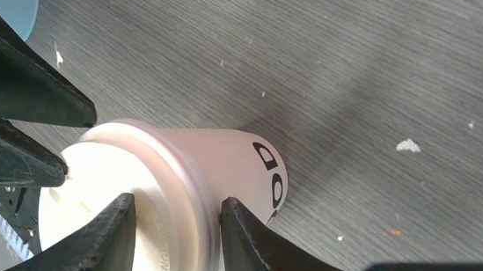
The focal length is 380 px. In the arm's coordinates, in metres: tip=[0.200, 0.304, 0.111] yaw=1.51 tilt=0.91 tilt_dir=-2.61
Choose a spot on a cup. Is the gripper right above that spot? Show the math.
Cup: pixel (184, 168)
Where the gripper would land: (178, 205)
Gap right in the picture ≈ 0.007 m
Gap up in the picture ≈ 0.016 m
Picture right, in the arm's axes = (cos(yaw), sin(yaw)) = (cos(1.51), sin(1.51)) = (0.061, 0.998)
Picture up, in the arm's axes = (-sin(yaw), cos(yaw)) = (-0.998, 0.061)
Move = gap right · picture right + gap up · picture up = 0.007 · (0.061, 0.998) + 0.016 · (-0.998, 0.061) = (-0.016, 0.008) m
Goal = tip + move = (0.200, 0.304) + (-0.016, 0.008) = (0.184, 0.312) m
Distance to move = √((-0.016)² + 0.008²) = 0.018 m
Lined up (within 0.02 m)? 0.018 < 0.02, so yes
